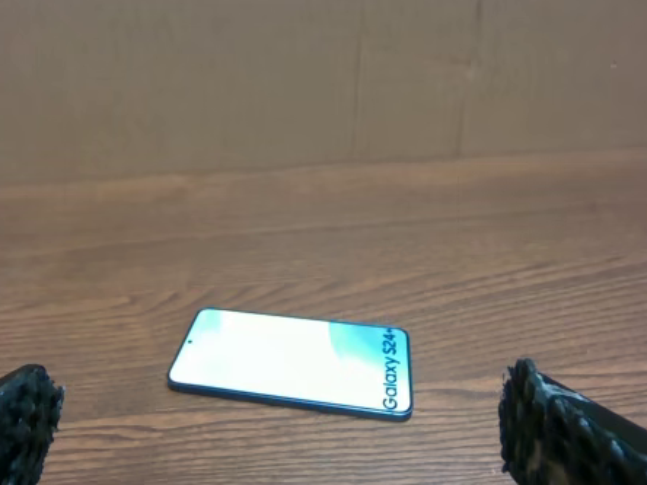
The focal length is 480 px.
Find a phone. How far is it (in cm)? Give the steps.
Location: (265, 359)
Endpoints: (180, 345), (412, 376)
Size in pixels = sqrt((412 - 180)^2 + (376 - 345)^2) = 234 px
True size: about 15.6 cm
Depth = focal length * true size / size in pixels = 480 * 15.6 / 234 = 32.0 cm
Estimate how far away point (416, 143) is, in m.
0.631
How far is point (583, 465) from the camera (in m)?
0.073
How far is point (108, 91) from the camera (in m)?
0.559
